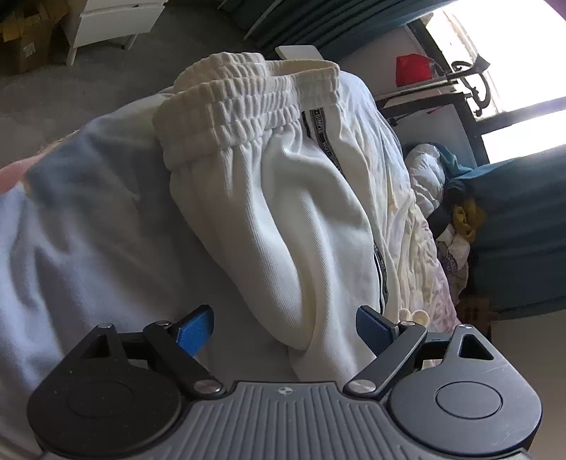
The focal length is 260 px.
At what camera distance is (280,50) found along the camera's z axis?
2.496 ft

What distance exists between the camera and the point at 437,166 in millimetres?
1164

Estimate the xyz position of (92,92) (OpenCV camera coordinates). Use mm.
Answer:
(-696, -556, 639)

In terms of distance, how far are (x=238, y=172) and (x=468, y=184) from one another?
151.6cm

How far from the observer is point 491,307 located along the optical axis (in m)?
1.504

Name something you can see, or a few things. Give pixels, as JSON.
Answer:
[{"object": "ribbed elastic waistband", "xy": [247, 103]}]

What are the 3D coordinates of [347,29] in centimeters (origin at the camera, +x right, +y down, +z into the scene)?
(34.9, -123.8, 110.3)

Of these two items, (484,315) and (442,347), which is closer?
(442,347)

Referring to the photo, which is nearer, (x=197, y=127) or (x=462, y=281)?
(x=197, y=127)

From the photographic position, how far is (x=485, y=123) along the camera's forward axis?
46.92 inches

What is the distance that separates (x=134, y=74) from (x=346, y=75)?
0.842 m

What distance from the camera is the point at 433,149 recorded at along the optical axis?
1168 mm

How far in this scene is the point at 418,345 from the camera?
83 millimetres

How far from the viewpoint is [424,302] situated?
0.615 meters

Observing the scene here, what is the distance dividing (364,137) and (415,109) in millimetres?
469

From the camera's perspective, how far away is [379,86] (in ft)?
4.269

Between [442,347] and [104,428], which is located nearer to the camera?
[104,428]

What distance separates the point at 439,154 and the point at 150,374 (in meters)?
1.543
